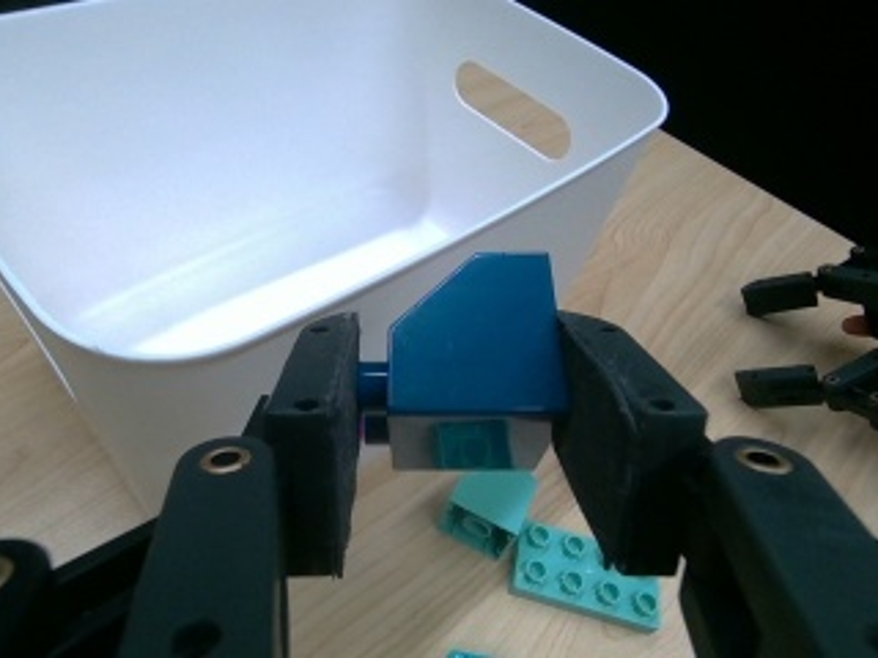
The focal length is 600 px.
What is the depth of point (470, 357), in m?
0.102
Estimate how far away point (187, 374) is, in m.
0.138
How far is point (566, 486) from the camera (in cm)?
29.3
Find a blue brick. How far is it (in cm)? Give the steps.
Pixel: (561, 577)
Opposite edges: (517, 555), (657, 594)
Span in the image = √((657 − 517)² + (594 − 555)²) = 145 px
Actual span ≈ 6.1 cm
Depth = focal length × actual span / span in the image = 600 × 6.1 / 145 = 25.2 cm
